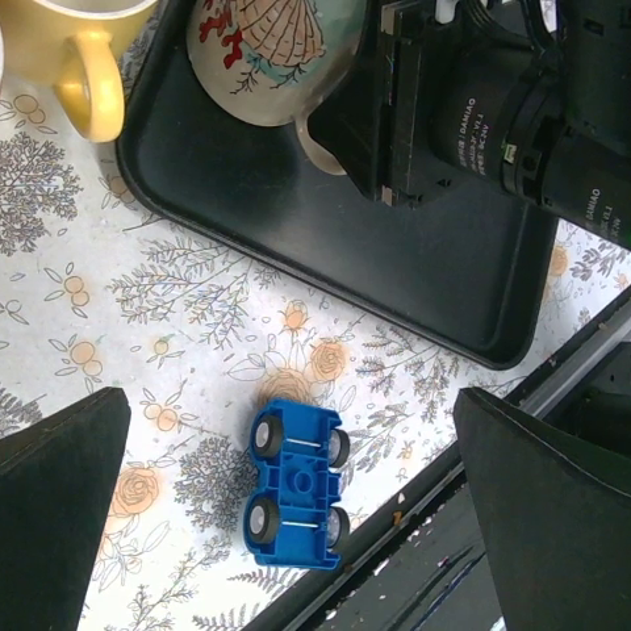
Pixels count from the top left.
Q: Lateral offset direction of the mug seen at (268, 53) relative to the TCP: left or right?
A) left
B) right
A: A
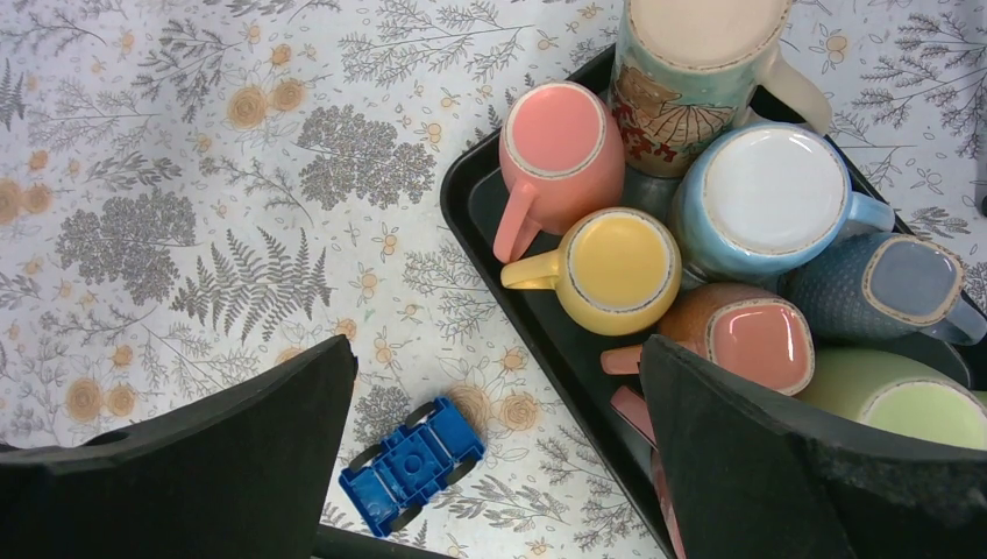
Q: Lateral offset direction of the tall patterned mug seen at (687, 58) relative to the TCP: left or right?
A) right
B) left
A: A
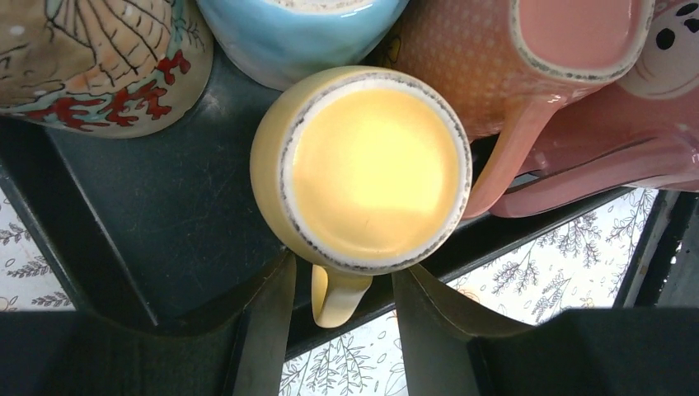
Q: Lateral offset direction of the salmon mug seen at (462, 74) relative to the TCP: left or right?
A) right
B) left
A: A
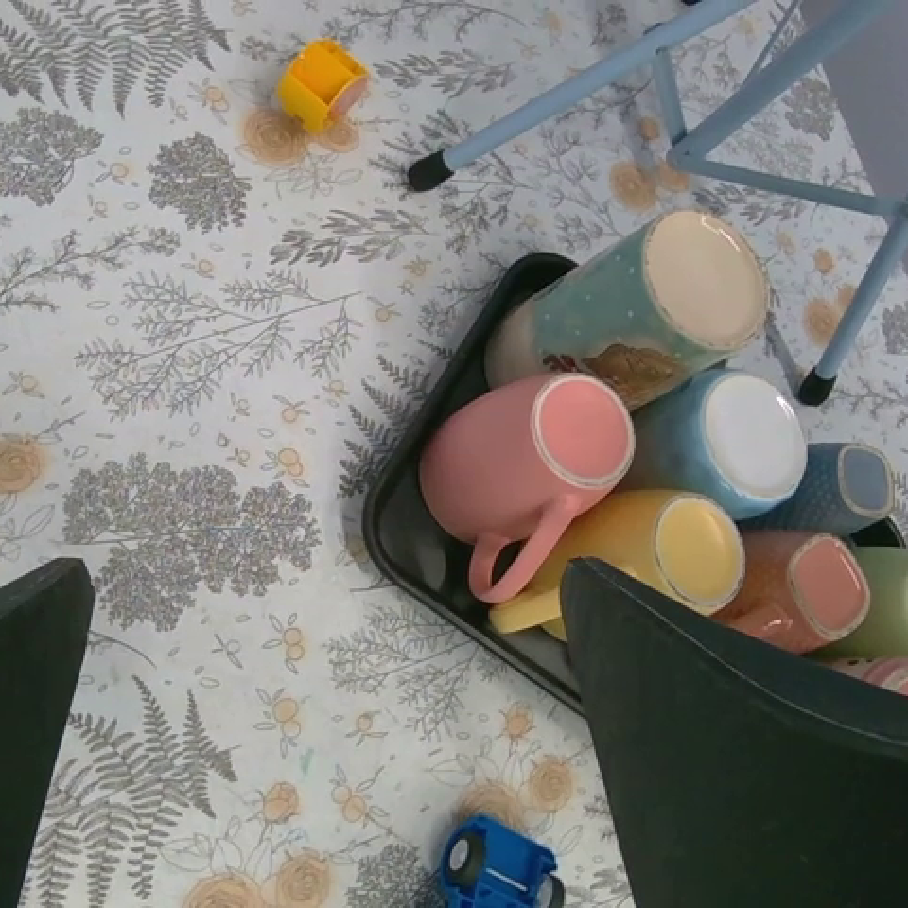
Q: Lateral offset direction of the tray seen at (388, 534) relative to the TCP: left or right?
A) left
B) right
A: B
